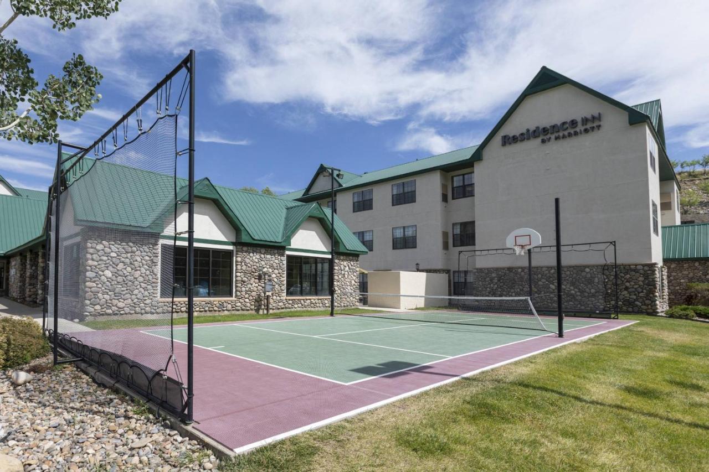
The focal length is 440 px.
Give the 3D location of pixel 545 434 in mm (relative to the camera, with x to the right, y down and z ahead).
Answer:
(2190, 2282, 5074)

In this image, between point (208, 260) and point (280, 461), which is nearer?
point (280, 461)

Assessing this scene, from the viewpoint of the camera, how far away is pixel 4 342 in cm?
948

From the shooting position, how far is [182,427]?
5289 millimetres

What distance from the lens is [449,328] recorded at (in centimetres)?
1595

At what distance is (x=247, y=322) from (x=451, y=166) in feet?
65.2

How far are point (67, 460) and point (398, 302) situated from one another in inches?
956

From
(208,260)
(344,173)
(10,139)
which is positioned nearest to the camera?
(10,139)

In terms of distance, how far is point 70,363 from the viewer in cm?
950

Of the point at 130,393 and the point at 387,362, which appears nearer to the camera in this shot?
the point at 130,393

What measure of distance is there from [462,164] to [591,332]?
18604 mm

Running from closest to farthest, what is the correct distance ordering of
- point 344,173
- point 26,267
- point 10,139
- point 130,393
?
1. point 130,393
2. point 10,139
3. point 26,267
4. point 344,173

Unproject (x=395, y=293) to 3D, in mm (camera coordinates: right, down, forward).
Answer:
(2623, 3711, 28484)

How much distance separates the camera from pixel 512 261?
1102 inches

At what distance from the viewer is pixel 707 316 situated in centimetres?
2175

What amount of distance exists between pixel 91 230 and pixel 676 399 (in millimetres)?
10791

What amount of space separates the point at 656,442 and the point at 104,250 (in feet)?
28.8

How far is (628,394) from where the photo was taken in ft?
22.4

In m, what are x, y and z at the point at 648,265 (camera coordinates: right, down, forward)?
(15.43, 1.57, 23.22)

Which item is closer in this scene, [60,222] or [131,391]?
[131,391]

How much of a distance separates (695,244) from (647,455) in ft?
93.2

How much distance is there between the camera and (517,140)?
28297mm

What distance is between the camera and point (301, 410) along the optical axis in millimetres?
5855
